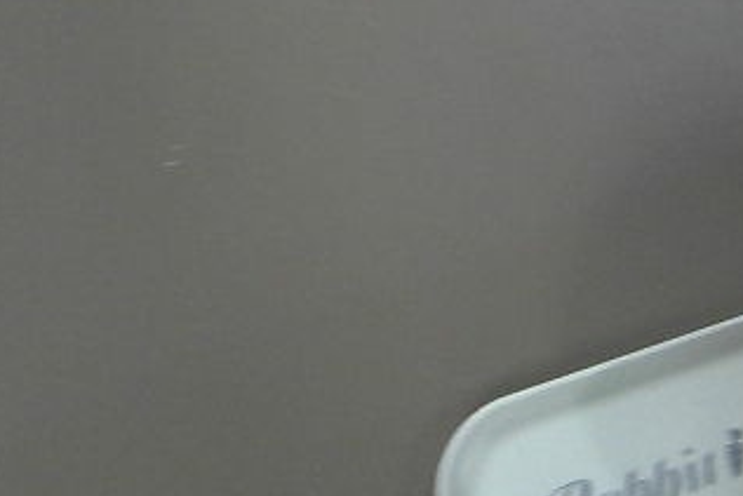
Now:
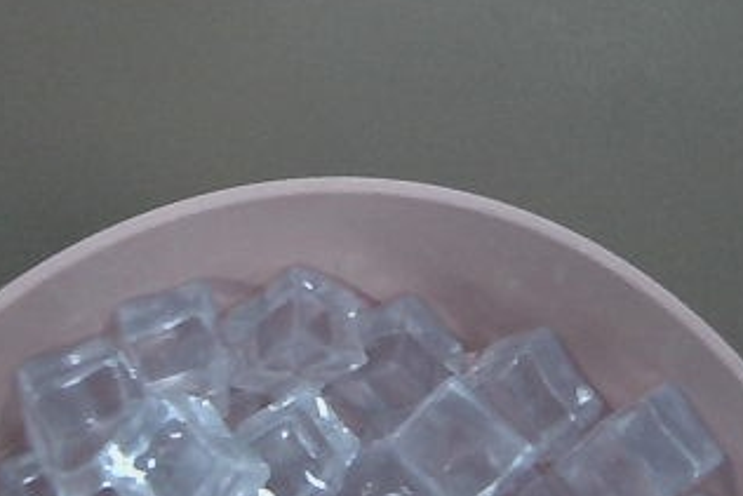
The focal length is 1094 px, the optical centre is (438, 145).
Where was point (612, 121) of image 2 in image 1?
out of view
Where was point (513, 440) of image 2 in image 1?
out of view
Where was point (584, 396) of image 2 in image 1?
out of view
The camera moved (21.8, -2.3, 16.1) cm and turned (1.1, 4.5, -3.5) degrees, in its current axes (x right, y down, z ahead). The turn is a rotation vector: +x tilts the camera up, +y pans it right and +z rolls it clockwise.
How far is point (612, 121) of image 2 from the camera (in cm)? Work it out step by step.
Same point in image 1: out of view, so can't triangulate
Depth by eye ≈ 34.9 cm
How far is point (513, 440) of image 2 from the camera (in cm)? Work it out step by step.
Same point in image 1: out of view, so can't triangulate
Depth by eye ≈ 23.7 cm
